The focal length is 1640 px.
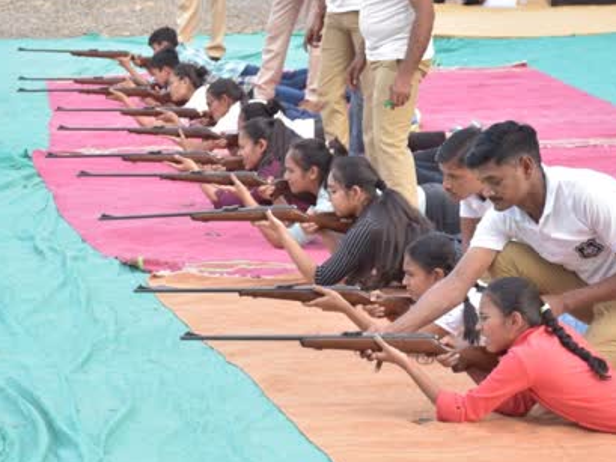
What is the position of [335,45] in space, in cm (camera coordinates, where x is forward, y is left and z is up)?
(801, -13, 91)

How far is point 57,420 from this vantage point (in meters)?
4.90

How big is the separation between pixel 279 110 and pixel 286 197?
2059mm

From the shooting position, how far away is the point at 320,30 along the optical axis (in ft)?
30.3

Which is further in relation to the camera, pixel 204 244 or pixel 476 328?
pixel 204 244

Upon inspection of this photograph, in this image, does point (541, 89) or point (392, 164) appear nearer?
point (392, 164)

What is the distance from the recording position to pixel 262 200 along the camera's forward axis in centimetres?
749

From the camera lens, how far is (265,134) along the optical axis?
7.88 meters

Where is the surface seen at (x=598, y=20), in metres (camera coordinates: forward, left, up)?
(14.35, -2.55, 1.85)

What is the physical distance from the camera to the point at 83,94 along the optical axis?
1140 centimetres

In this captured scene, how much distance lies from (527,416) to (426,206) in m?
2.10

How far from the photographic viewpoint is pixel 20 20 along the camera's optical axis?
1624 centimetres

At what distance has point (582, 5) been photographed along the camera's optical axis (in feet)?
50.6

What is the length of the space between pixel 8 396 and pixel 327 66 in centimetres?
330

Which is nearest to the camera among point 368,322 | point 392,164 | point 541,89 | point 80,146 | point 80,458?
point 80,458

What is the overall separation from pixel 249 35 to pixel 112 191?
21.8 ft

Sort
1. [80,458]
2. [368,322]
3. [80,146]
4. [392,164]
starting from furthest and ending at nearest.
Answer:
[80,146] > [392,164] > [368,322] > [80,458]

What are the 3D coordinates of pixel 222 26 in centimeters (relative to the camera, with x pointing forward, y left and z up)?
(1268, 67, 159)

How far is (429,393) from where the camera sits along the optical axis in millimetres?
4840

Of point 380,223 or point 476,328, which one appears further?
point 380,223

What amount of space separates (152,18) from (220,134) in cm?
753

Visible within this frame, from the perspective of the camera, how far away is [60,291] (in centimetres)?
654

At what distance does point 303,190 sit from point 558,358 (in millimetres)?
2461
